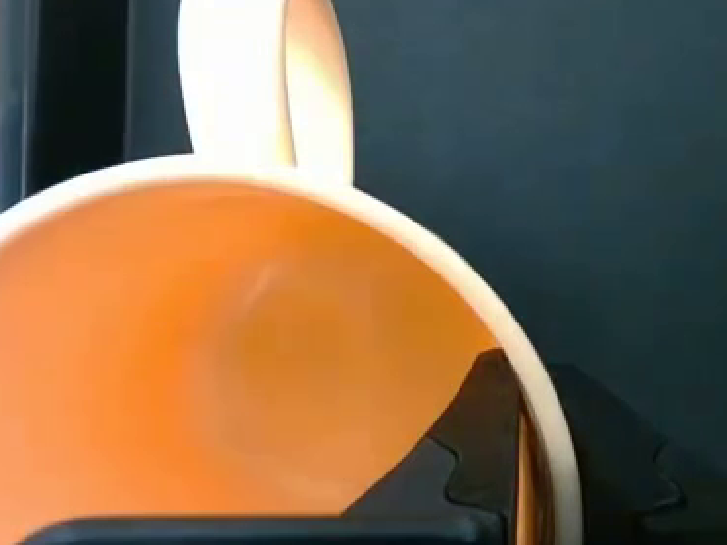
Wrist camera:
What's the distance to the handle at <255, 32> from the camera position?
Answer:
Close to 4.2 in.
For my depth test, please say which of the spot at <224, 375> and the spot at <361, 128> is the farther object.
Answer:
the spot at <361, 128>
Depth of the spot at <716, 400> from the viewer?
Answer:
6.5 in from the camera.
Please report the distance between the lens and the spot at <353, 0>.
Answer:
Approximately 6.8 in.
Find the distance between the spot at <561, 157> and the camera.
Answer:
About 6.6 in from the camera.
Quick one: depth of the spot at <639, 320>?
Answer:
I'd say 6.6 in.
